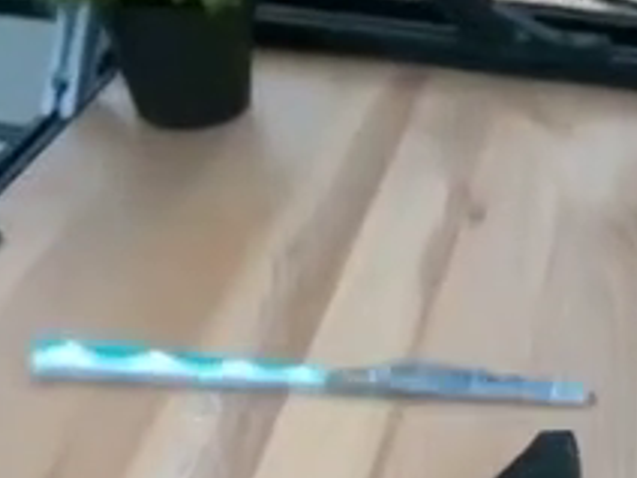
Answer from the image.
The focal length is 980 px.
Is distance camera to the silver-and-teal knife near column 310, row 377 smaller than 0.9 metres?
Yes.
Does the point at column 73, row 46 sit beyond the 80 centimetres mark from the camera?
No.
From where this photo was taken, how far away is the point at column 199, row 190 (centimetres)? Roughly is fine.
Roughly 53 centimetres.
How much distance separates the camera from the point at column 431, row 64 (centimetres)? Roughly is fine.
The camera is 63 centimetres from the point at column 431, row 64.
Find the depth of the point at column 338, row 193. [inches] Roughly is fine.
The depth is 20 inches.
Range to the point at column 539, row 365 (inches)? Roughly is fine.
16 inches from the camera.
